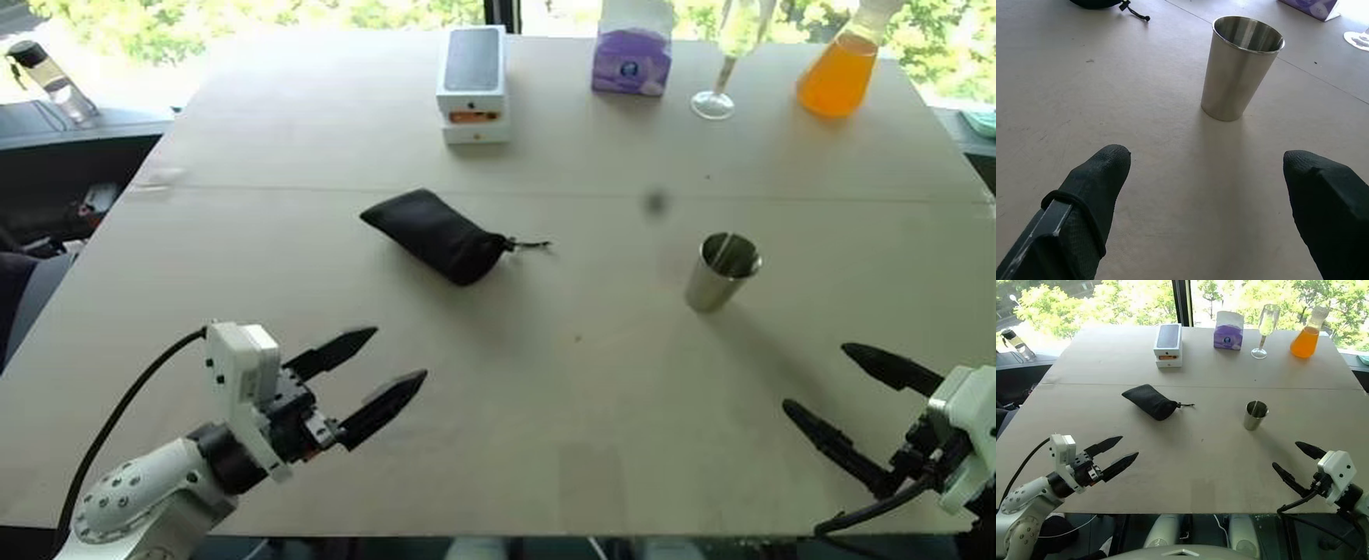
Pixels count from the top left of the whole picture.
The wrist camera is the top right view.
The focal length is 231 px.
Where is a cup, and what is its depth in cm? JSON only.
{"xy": [1242, 67], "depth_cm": 18.4}
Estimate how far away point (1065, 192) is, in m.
0.064
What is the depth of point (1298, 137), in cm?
22.5
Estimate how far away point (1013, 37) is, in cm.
26.1
